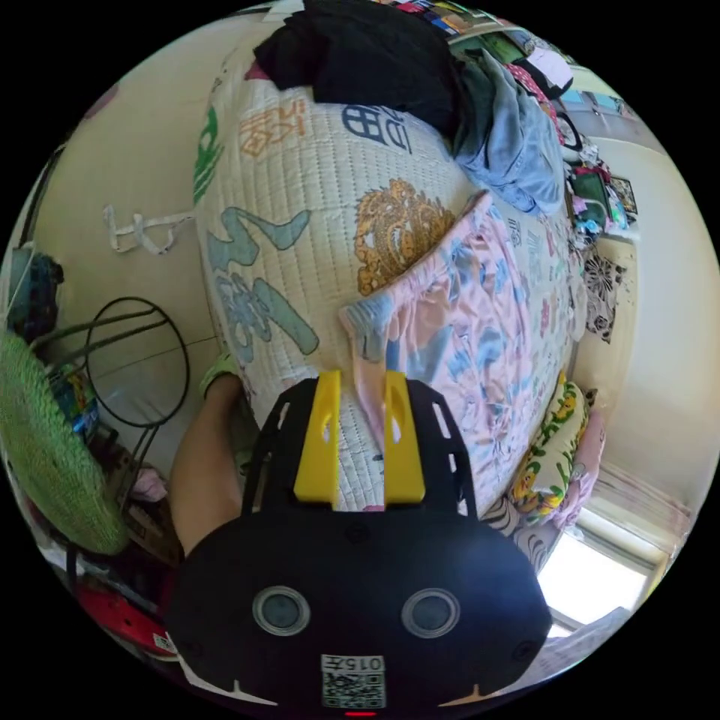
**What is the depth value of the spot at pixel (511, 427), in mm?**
425 mm

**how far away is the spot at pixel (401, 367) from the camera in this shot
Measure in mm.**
172 mm

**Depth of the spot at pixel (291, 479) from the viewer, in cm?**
6.4 cm

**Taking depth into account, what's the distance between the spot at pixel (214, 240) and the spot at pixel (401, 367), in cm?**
19.1 cm

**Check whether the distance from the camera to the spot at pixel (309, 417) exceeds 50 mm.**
yes

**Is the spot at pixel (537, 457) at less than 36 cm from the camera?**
no

